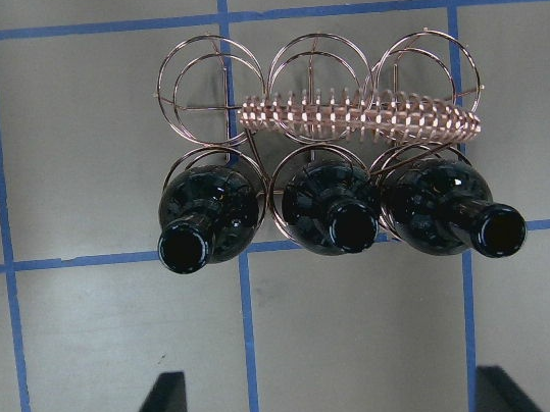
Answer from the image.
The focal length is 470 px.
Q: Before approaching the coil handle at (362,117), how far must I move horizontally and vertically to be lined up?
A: 1 cm right and 9 cm up
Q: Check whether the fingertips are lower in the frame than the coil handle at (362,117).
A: yes
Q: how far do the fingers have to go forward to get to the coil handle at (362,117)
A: 3 cm
